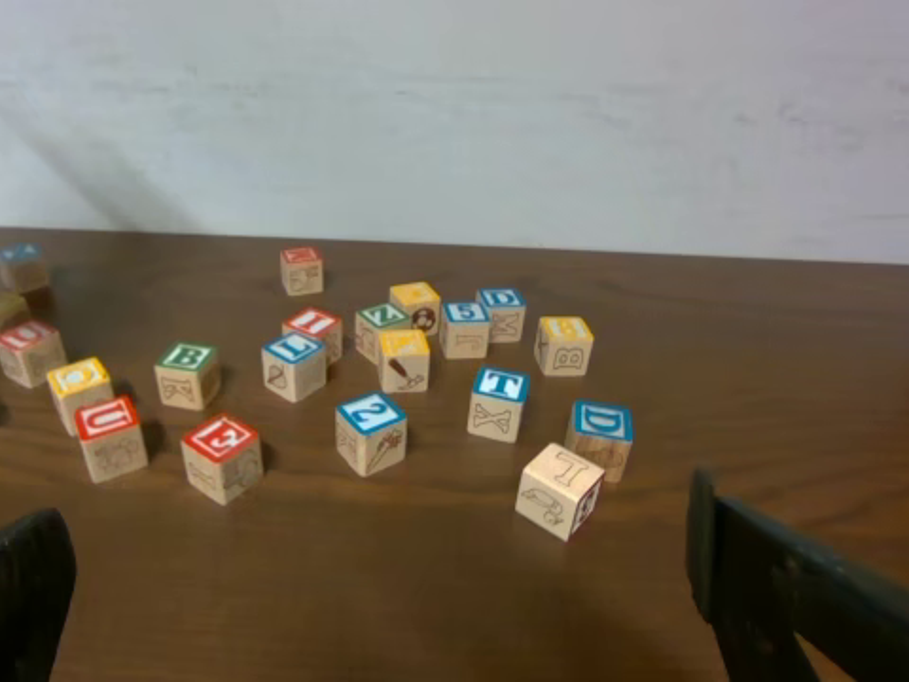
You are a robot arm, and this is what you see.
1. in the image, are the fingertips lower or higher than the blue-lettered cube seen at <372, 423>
Lower.
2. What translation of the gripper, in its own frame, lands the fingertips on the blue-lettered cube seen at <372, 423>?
Left 0.1 in; down 4.2 in; forward 8.3 in.
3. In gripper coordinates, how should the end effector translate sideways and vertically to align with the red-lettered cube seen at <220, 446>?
Left 3.1 in; down 4.3 in.
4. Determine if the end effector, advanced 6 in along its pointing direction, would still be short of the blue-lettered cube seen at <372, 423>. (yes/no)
Yes.
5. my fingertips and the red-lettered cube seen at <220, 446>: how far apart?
Around 9.2 in.
